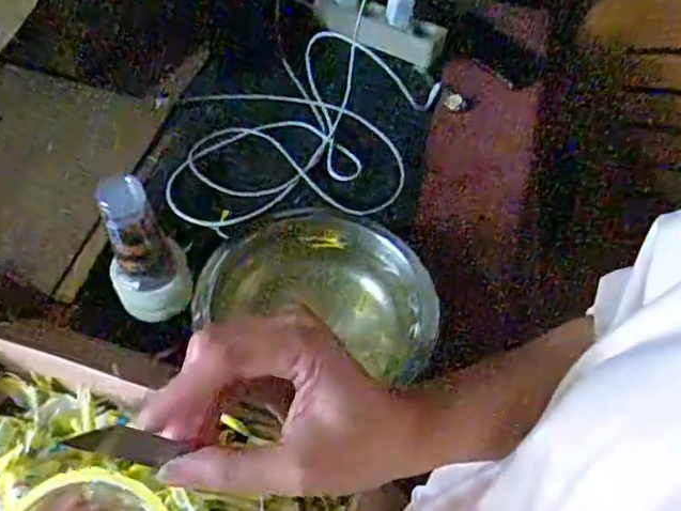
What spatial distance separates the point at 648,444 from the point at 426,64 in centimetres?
80.9

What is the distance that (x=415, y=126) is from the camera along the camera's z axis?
923 mm

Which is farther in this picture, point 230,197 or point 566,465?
point 230,197

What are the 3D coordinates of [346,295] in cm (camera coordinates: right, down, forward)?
(0.7, 4.2, 68.3)

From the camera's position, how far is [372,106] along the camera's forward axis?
0.914 metres

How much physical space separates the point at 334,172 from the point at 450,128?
219mm

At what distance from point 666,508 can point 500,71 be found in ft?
2.639

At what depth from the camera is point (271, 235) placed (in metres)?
0.684

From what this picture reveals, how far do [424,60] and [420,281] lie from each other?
438 millimetres

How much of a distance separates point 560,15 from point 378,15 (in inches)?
10.09

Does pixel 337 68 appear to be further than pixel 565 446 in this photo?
Yes

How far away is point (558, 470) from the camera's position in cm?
26.8

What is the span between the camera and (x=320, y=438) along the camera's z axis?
256 mm

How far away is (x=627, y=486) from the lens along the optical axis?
23.6cm

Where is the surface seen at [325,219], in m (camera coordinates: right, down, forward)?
(-0.016, -0.038, 0.696)

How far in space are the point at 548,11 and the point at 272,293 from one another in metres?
0.572

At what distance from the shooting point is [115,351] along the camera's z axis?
64.6 cm

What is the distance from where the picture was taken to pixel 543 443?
0.938ft

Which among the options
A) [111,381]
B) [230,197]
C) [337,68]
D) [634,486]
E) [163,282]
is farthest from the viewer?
[337,68]

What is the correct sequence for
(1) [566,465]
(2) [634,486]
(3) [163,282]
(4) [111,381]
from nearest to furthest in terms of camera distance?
(2) [634,486]
(1) [566,465]
(4) [111,381]
(3) [163,282]

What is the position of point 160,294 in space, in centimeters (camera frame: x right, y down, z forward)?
(-17.7, 3.8, 64.4)

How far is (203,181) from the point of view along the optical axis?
0.785 meters

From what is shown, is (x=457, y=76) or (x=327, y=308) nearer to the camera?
(x=327, y=308)
